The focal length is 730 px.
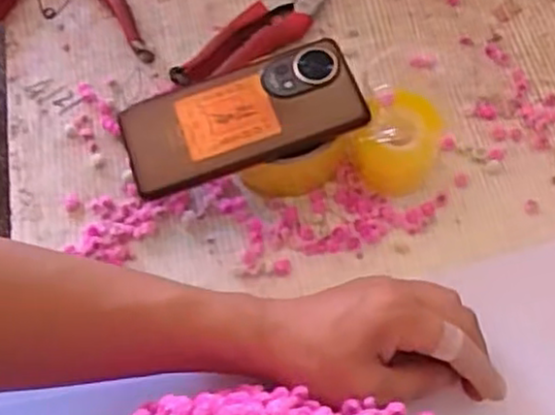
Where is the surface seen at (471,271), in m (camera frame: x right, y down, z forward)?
(0.131, 0.044, 0.497)

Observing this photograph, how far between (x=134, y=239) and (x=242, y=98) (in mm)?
127

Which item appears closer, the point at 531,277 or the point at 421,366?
the point at 421,366

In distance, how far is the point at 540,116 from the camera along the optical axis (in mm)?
540

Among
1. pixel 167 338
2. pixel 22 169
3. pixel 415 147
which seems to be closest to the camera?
pixel 167 338

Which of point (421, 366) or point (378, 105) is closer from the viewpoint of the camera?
point (421, 366)

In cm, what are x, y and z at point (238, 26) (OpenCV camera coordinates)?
(-3.2, -14.6, 58.2)

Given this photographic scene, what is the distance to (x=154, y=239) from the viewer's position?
52.4 cm

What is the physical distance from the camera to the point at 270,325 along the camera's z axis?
16.63 inches

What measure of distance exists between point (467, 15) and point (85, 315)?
0.38m

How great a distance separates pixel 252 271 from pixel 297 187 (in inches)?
2.64

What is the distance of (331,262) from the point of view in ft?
1.66

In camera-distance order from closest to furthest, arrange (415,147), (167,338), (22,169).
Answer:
(167,338)
(415,147)
(22,169)

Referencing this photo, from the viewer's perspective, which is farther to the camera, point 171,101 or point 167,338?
point 171,101

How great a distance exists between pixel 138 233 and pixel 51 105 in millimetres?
139

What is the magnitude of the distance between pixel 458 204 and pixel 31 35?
0.38m

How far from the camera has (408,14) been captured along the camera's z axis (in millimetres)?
597

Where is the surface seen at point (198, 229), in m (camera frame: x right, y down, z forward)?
(-0.056, 0.015, 0.524)

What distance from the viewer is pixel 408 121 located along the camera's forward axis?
19.63 inches

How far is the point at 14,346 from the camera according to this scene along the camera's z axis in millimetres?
397

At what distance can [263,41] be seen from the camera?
579 mm

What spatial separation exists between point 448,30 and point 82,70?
300 mm

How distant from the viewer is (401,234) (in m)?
0.51
